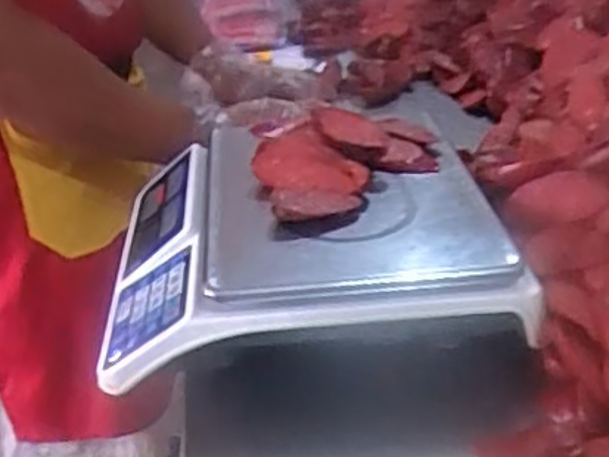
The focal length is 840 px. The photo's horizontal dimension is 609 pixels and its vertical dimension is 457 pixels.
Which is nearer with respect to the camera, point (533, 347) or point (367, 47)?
point (533, 347)

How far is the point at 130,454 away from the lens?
108.0 cm

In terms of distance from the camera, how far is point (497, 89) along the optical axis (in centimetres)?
110.0

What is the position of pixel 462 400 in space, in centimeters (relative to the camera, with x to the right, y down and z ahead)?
(12.1, 13.3, 65.7)

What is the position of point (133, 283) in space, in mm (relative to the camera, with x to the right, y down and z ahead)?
(-145, 47, 705)

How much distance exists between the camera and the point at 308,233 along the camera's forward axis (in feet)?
2.112

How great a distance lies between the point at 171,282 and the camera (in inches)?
26.17

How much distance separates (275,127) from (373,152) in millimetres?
125

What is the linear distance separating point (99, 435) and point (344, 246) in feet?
1.806

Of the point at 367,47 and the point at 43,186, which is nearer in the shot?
the point at 43,186

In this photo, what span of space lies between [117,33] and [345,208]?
48.0 centimetres

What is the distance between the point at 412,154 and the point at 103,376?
33.2 centimetres

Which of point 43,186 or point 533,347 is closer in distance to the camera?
point 533,347

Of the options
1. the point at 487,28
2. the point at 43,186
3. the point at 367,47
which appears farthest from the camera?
the point at 367,47

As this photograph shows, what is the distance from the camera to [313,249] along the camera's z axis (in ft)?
2.072

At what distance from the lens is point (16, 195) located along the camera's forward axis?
2.997ft

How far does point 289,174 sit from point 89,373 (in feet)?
1.402

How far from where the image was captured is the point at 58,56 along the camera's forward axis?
0.805 m

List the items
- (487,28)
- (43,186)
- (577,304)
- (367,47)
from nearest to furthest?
(577,304), (43,186), (487,28), (367,47)

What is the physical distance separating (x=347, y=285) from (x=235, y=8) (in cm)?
94.7

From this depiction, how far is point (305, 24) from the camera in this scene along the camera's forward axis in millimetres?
1516

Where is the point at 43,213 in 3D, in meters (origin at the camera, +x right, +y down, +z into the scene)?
(-0.293, -0.017, 0.928)

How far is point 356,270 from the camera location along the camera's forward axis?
611 mm
